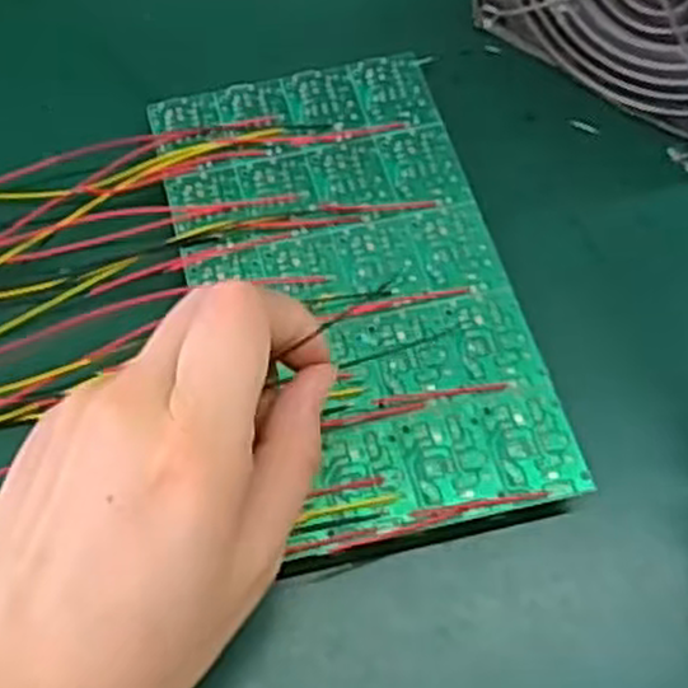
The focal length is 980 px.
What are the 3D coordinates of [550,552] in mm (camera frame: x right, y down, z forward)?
(60, 61, 305)

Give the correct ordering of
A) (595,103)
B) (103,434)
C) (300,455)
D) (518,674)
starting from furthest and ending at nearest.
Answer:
1. (595,103)
2. (518,674)
3. (300,455)
4. (103,434)

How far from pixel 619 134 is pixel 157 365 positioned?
21.9 cm

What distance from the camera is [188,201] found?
0.33m

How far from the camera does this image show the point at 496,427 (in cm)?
30.6

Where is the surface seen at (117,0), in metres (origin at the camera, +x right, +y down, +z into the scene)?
(-0.092, -0.140, 0.382)

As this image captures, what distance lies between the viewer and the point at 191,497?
0.22 metres

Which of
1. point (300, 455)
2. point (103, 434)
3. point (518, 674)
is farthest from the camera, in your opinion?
point (518, 674)

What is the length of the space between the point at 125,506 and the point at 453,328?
137 millimetres

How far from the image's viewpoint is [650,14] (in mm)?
341

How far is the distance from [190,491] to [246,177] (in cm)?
15.3

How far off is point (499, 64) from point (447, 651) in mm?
221

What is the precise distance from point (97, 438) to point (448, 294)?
5.60 inches

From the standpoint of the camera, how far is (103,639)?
218mm

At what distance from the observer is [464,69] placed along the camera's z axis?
1.263ft

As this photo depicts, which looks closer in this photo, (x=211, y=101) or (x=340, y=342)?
(x=340, y=342)

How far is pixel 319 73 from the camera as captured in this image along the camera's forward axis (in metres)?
0.36

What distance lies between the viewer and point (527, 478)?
0.981ft

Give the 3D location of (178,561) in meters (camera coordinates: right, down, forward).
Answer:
(-0.038, 0.049, 0.220)

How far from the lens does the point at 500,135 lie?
371mm

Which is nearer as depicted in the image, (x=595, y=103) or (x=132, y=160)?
(x=132, y=160)

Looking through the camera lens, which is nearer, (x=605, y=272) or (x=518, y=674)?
(x=518, y=674)
